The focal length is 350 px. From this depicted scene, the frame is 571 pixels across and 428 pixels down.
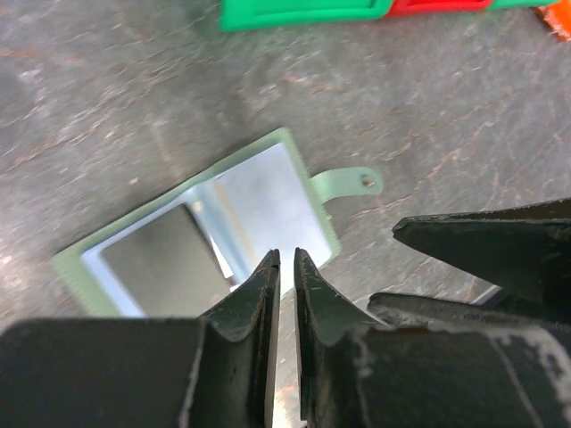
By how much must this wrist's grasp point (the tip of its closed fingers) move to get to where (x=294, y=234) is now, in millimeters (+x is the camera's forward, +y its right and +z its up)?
(97, 5, 6)

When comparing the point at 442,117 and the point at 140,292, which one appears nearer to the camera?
the point at 140,292

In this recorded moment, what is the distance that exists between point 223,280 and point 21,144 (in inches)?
5.11

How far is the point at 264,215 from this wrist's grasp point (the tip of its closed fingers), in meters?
0.089

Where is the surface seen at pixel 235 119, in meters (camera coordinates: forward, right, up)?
(0.224, -0.035, 0.061)

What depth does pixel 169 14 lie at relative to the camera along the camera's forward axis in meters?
0.200

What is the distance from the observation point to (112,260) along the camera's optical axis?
7.65 inches

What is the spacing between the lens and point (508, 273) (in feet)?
0.497

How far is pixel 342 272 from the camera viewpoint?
277mm

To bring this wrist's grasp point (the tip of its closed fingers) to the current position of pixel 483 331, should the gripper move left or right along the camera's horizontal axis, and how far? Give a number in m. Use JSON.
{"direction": "right", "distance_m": 0.020}

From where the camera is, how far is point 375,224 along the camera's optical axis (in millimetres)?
291

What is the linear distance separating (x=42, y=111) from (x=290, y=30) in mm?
158

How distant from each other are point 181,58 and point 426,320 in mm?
190

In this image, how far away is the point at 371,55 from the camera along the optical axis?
274 mm

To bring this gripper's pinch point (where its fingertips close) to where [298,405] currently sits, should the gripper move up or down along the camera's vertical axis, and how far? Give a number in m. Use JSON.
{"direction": "down", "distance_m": 0.127}

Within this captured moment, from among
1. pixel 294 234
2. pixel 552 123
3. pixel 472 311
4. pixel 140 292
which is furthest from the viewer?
pixel 552 123

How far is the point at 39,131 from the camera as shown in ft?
0.571

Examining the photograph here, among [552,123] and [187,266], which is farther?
[552,123]

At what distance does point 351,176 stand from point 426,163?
0.090 metres

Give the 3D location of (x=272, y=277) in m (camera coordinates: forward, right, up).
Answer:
(0.112, -0.006, -0.020)

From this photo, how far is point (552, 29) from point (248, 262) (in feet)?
1.464

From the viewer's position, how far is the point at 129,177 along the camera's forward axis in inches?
7.73

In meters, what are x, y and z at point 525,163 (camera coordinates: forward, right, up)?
(0.397, 0.268, 0.059)

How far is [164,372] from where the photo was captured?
31 mm

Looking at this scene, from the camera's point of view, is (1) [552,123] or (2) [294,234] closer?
(2) [294,234]

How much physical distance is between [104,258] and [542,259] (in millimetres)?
211

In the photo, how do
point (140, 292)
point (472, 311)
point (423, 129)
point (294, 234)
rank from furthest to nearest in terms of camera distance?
point (423, 129) > point (294, 234) > point (140, 292) > point (472, 311)
